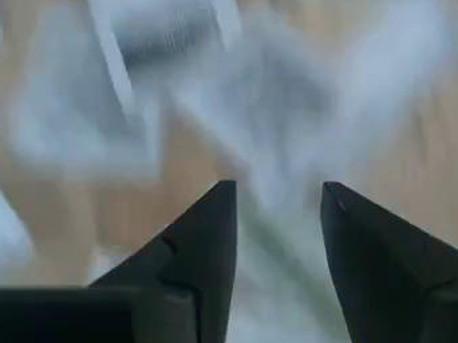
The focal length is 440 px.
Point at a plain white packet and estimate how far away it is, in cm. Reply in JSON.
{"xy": [79, 135], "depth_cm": 15.0}
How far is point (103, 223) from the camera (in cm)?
14.6
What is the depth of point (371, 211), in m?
0.09
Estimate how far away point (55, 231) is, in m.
0.14
